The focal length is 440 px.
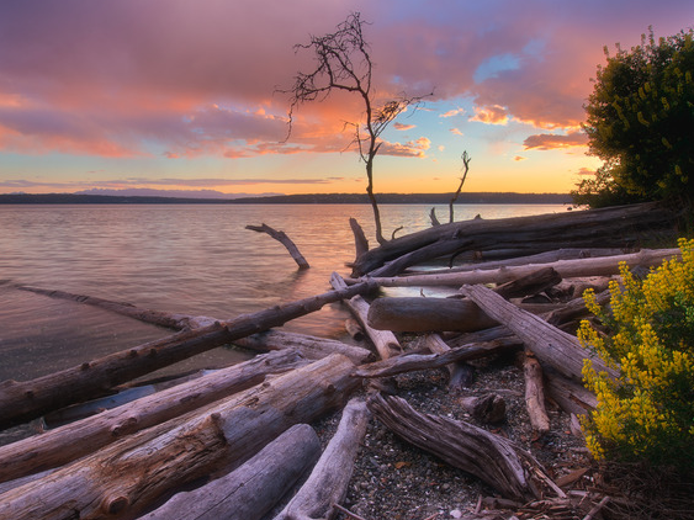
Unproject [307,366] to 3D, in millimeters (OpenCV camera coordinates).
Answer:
(-477, 1251, 5131)

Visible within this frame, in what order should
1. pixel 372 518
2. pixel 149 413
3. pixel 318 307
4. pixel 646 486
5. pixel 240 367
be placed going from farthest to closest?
pixel 318 307
pixel 240 367
pixel 149 413
pixel 372 518
pixel 646 486

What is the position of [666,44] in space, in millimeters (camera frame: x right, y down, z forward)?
(8781, -5958, 13043)

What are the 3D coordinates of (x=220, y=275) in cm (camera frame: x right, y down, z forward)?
(-489, 59, 1648)

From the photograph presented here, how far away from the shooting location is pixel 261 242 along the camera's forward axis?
29.1m

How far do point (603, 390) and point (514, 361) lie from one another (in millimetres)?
3373

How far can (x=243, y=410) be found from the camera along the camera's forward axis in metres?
3.83

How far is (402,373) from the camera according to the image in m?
5.78

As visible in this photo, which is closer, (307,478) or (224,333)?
(307,478)

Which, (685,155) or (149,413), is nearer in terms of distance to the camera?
(149,413)

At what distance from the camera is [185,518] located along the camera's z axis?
2.52m

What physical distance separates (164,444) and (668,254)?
8.62m

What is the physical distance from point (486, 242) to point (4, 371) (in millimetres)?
12721

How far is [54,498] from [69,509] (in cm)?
11

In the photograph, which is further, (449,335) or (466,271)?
(466,271)

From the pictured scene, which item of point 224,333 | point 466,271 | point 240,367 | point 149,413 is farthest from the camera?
point 466,271

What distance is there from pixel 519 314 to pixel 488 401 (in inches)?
76.0

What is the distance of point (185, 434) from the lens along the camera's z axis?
10.9 feet

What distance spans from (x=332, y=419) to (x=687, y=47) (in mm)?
13426

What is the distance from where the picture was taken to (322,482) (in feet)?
10.4

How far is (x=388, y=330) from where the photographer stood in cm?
732

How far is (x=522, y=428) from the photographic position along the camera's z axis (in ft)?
14.1

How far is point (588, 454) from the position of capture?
3.49m
